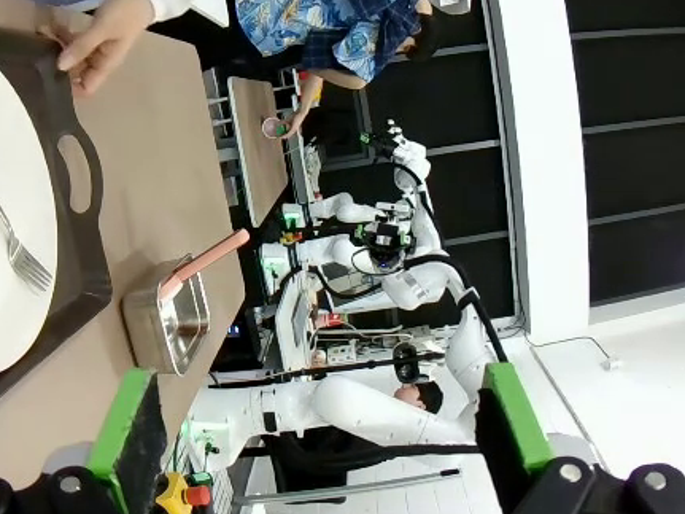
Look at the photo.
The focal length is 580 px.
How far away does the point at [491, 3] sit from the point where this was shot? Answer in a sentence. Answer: Measured from the camera, the point at [491, 3] is 4.34 meters away.
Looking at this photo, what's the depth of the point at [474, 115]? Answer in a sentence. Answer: Seen from the camera, the point at [474, 115] lies at a depth of 4.81 meters.
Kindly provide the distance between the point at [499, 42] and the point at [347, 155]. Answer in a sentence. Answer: Measured in 3D, the distance from the point at [499, 42] to the point at [347, 155] is 1.61 meters.
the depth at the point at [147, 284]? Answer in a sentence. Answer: As far as I can tell, the point at [147, 284] is 0.72 meters from the camera.
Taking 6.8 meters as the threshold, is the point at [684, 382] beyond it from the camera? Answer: no
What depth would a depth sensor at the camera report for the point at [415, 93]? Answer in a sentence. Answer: From the lens, the point at [415, 93] is about 4.75 meters away.
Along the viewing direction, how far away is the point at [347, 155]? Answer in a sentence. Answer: The distance from the camera to the point at [347, 155] comes out to 4.87 meters.
